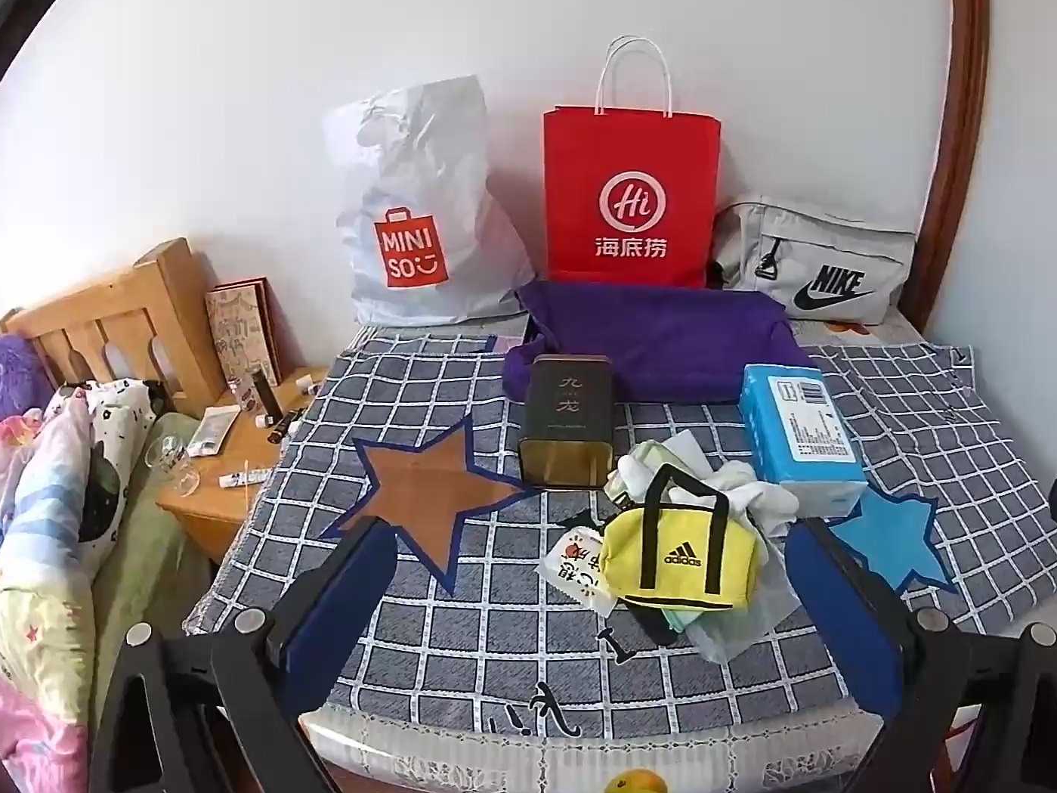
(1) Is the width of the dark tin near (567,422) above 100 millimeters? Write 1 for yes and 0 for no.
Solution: 0
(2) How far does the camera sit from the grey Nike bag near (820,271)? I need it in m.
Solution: 0.612 meters.
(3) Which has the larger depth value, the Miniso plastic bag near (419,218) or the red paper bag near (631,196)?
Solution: The red paper bag.
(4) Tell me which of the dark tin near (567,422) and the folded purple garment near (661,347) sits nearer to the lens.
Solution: The dark tin.
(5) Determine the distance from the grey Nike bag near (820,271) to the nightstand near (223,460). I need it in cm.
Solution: 101.5 centimeters.
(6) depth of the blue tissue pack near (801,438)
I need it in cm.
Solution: 38.2 centimeters.
